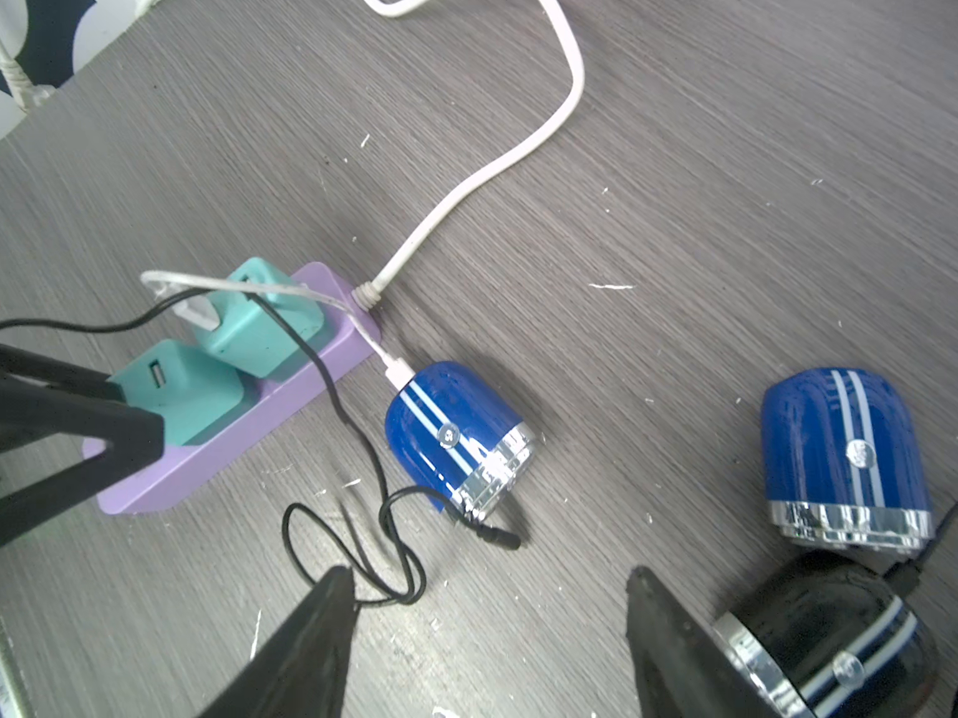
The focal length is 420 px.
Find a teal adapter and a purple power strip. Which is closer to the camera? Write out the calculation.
Teal adapter: pixel (178, 384), depth ≈ 17.2 cm
Purple power strip: pixel (165, 482), depth ≈ 21.4 cm
Depths: 17.2 < 21.4
Closer: teal adapter
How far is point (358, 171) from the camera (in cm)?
27.5
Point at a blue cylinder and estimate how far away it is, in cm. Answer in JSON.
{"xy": [847, 490], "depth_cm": 16.5}
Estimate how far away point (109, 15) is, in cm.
37.8
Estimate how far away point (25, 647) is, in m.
0.23
